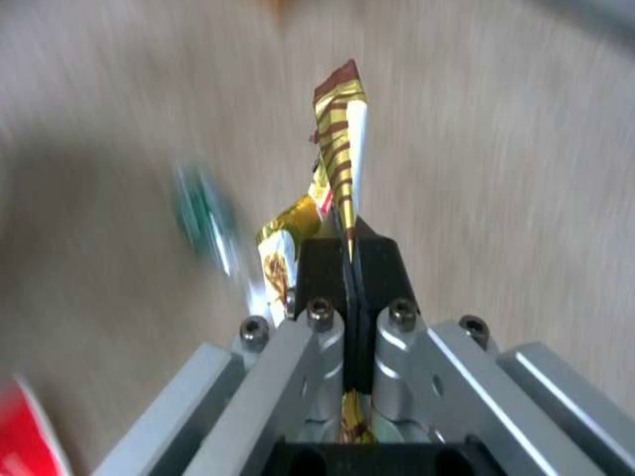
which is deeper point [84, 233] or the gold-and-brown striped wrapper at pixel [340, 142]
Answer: That's point [84, 233].
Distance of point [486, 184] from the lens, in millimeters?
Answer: 430 mm, roughly.
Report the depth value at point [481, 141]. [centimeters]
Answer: It's 45.2 cm away.
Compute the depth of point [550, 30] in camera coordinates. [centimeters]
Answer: 53.4 cm.
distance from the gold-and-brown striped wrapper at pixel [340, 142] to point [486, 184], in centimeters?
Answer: approx 37.3 cm
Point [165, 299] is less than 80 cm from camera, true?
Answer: yes
